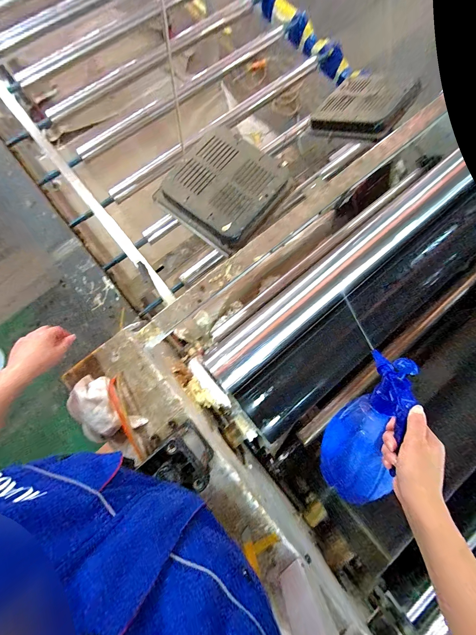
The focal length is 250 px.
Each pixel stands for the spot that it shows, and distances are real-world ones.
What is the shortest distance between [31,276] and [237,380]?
6.038ft

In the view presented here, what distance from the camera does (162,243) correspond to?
1.080 metres

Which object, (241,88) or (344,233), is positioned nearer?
(344,233)

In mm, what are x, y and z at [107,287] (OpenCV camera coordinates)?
(-494, -115, 958)

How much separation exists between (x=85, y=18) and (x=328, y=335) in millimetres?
2005

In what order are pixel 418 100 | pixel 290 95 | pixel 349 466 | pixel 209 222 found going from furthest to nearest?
pixel 290 95 > pixel 418 100 > pixel 209 222 > pixel 349 466

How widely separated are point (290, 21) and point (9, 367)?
1.881m

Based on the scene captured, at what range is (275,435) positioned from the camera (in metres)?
0.766

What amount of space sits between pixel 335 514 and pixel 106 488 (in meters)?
0.925

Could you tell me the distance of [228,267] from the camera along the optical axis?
0.648 meters

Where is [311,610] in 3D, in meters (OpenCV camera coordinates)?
(0.123, 0.491, 0.424)

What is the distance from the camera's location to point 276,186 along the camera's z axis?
672 mm

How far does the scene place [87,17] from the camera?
1.306m

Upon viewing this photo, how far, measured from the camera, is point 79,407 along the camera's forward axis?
500 mm

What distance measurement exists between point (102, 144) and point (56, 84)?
147.7cm

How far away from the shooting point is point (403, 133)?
72.3 centimetres

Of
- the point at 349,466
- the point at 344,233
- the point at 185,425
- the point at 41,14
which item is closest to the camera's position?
the point at 349,466

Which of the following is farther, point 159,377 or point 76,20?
point 76,20

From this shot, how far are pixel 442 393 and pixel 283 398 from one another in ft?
2.020

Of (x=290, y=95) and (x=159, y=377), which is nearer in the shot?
(x=159, y=377)

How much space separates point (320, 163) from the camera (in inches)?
47.09

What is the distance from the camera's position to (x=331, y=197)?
0.699 m

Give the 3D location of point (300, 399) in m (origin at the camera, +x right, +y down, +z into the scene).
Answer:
(0.192, 0.253, 0.777)
